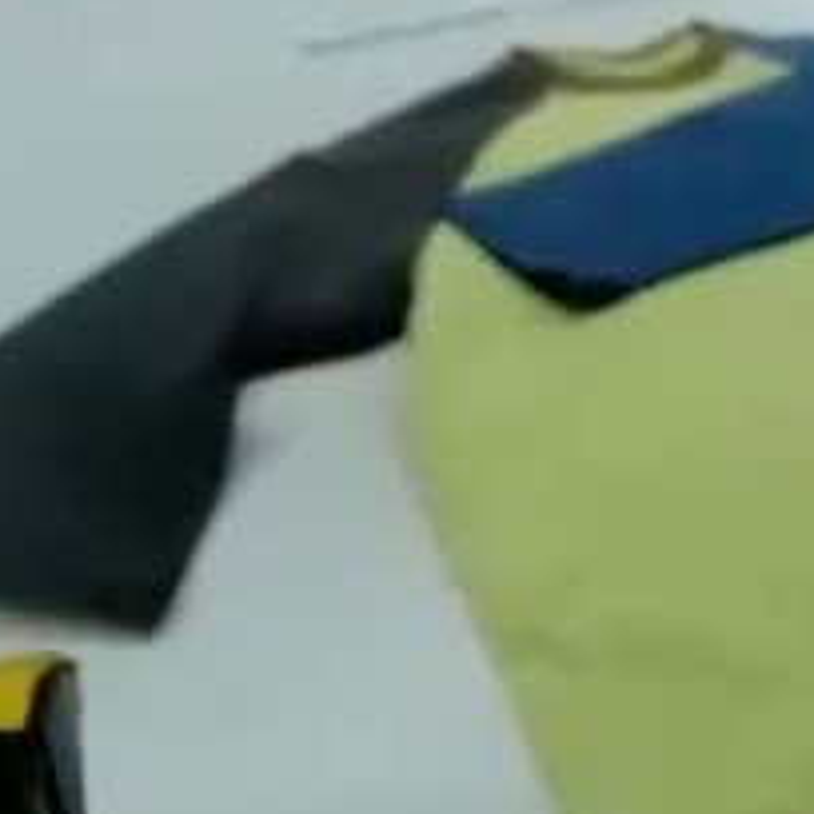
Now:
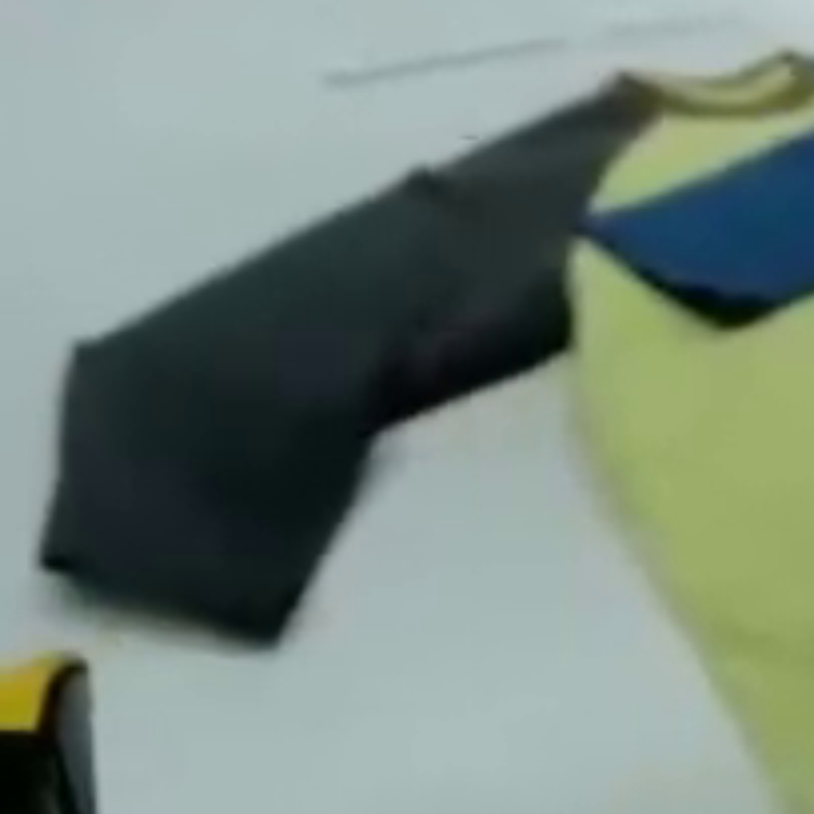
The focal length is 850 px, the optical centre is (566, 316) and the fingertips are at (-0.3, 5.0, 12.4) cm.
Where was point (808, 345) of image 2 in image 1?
[666, 330]
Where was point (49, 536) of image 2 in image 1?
out of view
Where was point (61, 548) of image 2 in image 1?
out of view
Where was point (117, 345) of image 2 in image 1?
[1, 348]
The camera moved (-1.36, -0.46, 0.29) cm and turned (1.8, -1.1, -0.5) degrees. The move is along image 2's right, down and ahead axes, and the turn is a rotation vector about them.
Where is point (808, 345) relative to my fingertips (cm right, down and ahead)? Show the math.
Match in image 1: (666, 330)
Lens distortion: too large to triangulate
Depth by eye ≈ 30.2 cm
Right of the camera ≈ 8.8 cm
Down from the camera ≈ 1.0 cm
Offset = (right, down, depth) - fingertips = (8.8, 1.0, 30.2) - (-0.3, 5.0, 12.4) = (9.1, -4.0, 17.8) cm
Would the fingertips close on that exact spot? no
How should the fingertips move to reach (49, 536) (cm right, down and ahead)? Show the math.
Match in image 1: out of view, so can't triangulate
Depth by eye ≈ 22.9 cm
Right of the camera ≈ -16.6 cm
Down from the camera ≈ 7.0 cm
Offset = (right, down, depth) - fingertips = (-16.6, 7.0, 22.9) - (-0.3, 5.0, 12.4) = (-16.3, 2.0, 10.5) cm
Would the fingertips close on that exact spot? no
